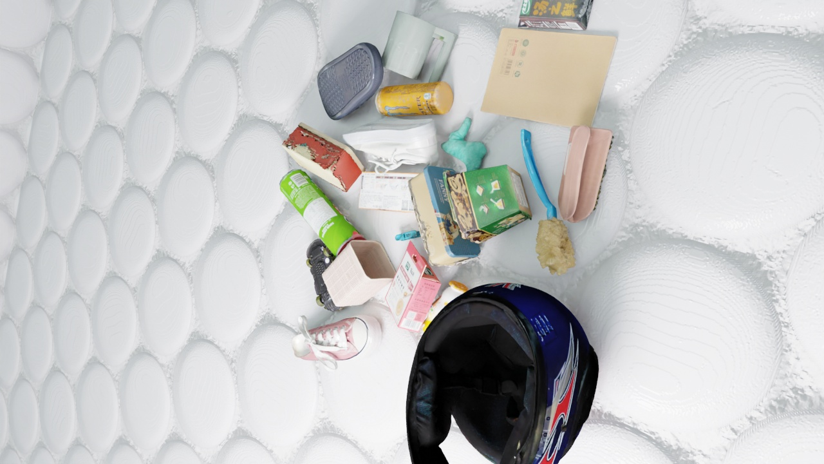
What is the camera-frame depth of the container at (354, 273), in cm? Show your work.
Edge pixels: (327, 291), (386, 253)
True size across the line of sight ≈ 13.6 cm
Apparent size = √((386 − 327)² + (291 − 253)²) = 70 px
Focal length ≈ 590 px
Distance from the camera = focal length × true size ÷ apparent size = 590 × 13.6 ÷ 70 = 114.6 cm
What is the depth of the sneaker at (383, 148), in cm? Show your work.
Edge pixels: (344, 140), (434, 122)
True size across the line of sight ≈ 17.5 cm
Apparent size = √((434 − 344)² + (140 − 122)²) = 92 px
Distance from the camera = focal length × true size ÷ apparent size = 590 × 17.5 ÷ 92 = 112.2 cm
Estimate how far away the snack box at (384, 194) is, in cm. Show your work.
Edge pixels: (359, 192), (410, 192)
True size across the line of sight ≈ 9.9 cm
Apparent size = 410 − 359 = 51 px
Distance from the camera = focal length × true size ÷ apparent size = 590 × 9.9 ÷ 51 = 114.5 cm
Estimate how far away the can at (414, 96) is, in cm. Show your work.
Edge pixels: (375, 102), (453, 96)
True size across the line of sight ≈ 14.7 cm
Apparent size = √((453 − 375)² + (102 − 96)²) = 78 px
Distance from the camera = focal length × true size ÷ apparent size = 590 × 14.7 ÷ 78 = 111.2 cm
